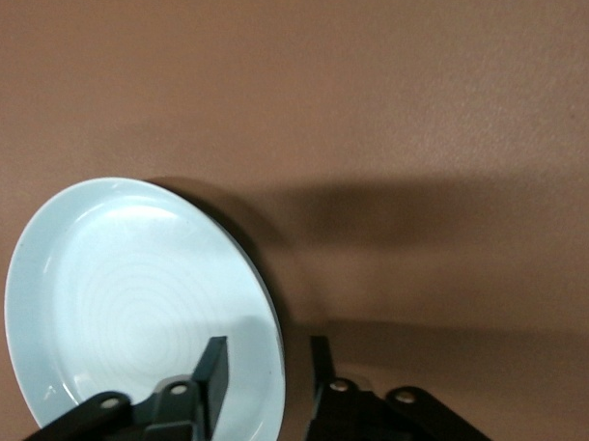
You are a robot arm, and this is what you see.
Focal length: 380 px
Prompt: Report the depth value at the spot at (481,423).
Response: 6.4 inches

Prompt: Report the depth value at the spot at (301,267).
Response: 7.2 inches

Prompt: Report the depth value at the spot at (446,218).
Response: 6.3 inches

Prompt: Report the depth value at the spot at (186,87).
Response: 7.5 inches

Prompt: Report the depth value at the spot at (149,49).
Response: 7.7 inches

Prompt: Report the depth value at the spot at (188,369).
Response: 8.2 inches

